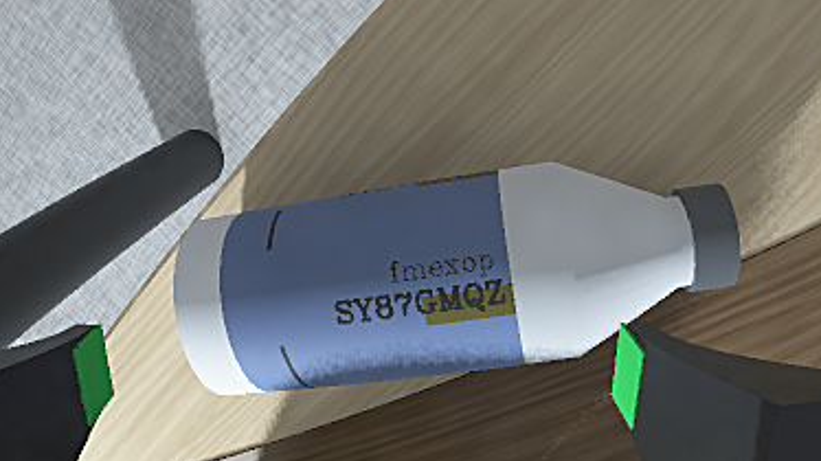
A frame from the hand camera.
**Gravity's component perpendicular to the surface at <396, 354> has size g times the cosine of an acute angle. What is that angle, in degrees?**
around 20°

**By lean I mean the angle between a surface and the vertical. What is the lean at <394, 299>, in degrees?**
around 76°

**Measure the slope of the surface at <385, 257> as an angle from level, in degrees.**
around 37°

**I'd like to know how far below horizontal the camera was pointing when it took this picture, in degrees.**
around 69°

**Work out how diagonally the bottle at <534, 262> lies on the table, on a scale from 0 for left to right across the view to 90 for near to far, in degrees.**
around 11°

